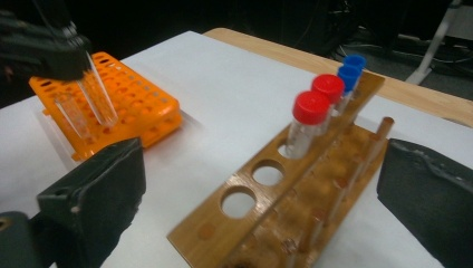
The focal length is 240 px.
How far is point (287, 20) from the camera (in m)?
1.490
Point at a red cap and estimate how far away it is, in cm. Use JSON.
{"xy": [312, 103], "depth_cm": 14.3}
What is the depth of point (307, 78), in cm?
40.2
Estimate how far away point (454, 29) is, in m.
1.252
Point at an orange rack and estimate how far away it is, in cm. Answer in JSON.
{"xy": [145, 106], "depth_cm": 30.0}
